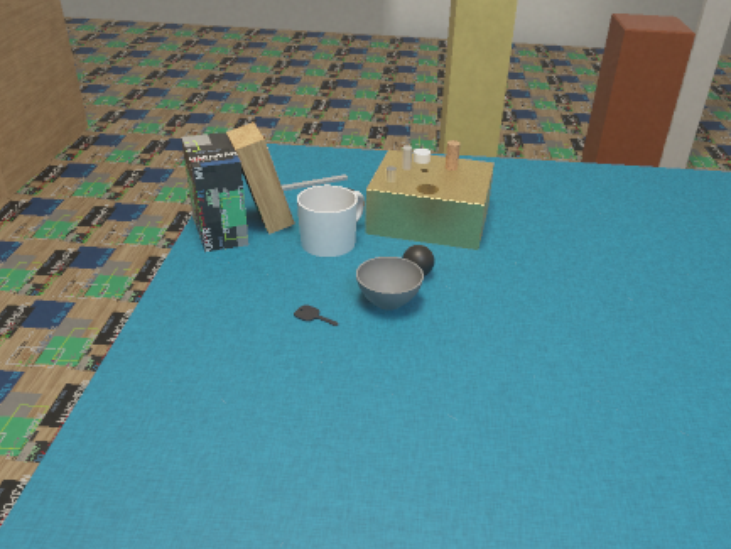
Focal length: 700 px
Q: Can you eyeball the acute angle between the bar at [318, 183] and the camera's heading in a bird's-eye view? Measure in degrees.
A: 65
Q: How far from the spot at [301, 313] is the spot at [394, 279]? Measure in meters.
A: 0.128
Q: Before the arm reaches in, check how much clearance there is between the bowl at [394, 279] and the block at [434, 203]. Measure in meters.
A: 0.114
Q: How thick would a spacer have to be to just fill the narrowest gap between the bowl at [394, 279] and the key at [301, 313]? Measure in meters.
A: 0.046
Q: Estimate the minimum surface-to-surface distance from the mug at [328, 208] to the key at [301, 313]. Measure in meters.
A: 0.117
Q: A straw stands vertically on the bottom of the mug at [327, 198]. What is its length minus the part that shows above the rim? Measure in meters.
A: 0.067
